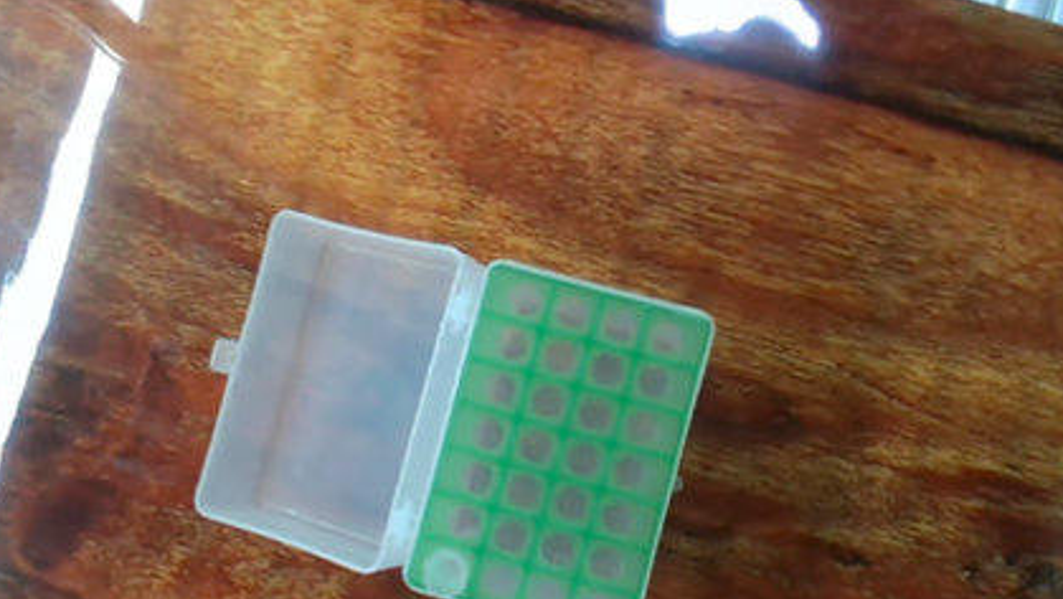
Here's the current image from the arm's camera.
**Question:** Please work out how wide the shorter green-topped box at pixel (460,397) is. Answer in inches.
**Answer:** I'd say 4.4 in.

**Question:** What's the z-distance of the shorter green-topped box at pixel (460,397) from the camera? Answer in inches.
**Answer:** Depth: 16.2 in.

